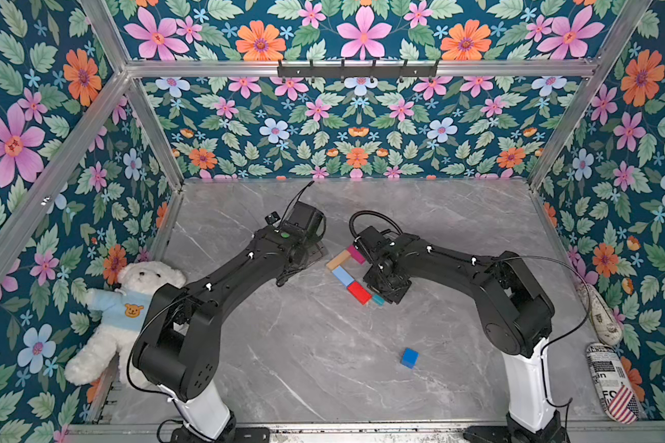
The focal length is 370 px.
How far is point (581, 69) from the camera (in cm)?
94.8
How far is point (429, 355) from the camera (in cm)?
87.5
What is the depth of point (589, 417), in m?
0.801
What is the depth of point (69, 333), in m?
0.798
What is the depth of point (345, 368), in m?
0.856
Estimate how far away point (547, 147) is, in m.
1.157
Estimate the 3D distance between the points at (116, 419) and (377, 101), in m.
0.981
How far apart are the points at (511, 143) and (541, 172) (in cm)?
16.2
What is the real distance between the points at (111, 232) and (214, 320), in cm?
64.7
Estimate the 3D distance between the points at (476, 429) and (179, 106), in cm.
107.8
